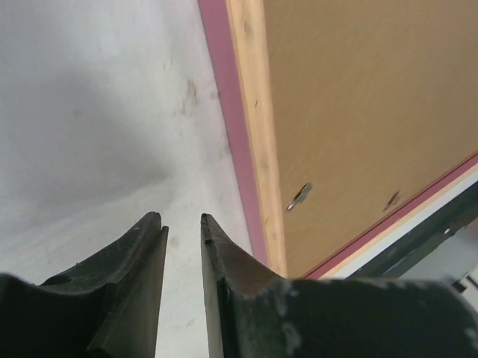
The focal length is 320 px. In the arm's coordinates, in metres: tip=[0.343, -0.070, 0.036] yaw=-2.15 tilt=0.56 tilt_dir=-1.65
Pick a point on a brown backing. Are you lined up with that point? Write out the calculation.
Brown backing: at (390, 68)
Going straight down, the gripper lands at: (158, 190)
Gap right in the picture ≈ 0.155 m
Gap up in the picture ≈ 0.042 m
Picture right, in the arm's axes = (cos(yaw), sin(yaw)) = (cos(-2.15), sin(-2.15)) = (-0.547, -0.837)
Picture up, in the arm's axes = (-sin(yaw), cos(yaw)) = (0.837, -0.547)
Move = gap right × picture right + gap up × picture up = 0.155 × (-0.547, -0.837) + 0.042 × (0.837, -0.547) = (-0.050, -0.153) m
Target = tip + move = (0.343, -0.070) + (-0.050, -0.153) = (0.293, -0.223) m
Distance to move = √((-0.050)² + (-0.153)²) = 0.161 m
Lined up (within 0.02 m)? 0.161 ≥ 0.02, so no
